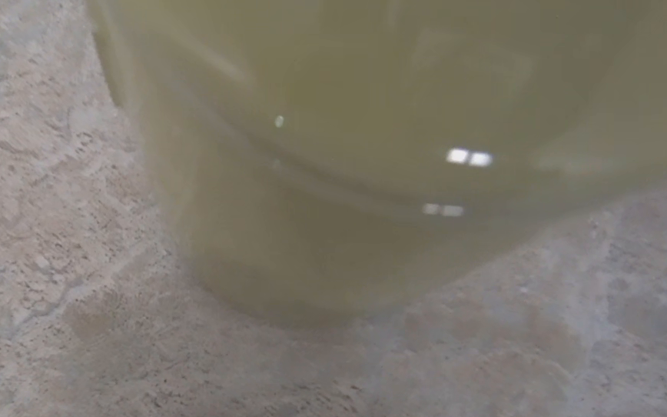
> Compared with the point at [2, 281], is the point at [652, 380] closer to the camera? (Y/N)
N.
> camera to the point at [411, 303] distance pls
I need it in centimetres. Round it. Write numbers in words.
Thirteen centimetres.
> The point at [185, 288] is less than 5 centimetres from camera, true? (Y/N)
N.
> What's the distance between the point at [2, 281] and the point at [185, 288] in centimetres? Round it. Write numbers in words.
Five centimetres.
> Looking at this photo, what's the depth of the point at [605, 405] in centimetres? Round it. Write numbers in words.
Thirteen centimetres.
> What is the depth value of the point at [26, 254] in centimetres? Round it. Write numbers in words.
Eleven centimetres.
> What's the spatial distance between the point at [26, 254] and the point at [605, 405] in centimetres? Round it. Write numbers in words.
Fourteen centimetres.
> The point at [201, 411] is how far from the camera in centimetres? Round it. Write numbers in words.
Eleven centimetres.
